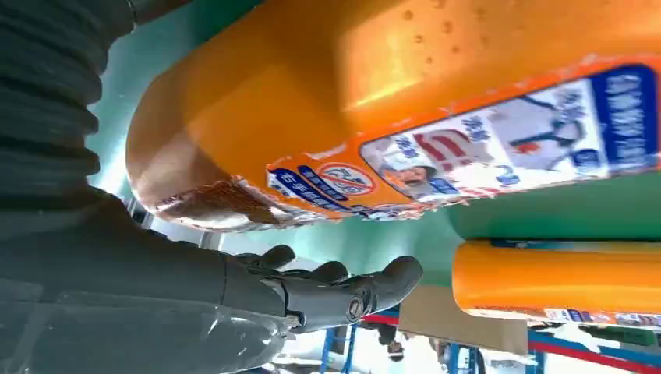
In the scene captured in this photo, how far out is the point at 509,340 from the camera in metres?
0.625

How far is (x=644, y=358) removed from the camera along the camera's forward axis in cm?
173.0

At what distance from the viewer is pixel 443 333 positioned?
685mm
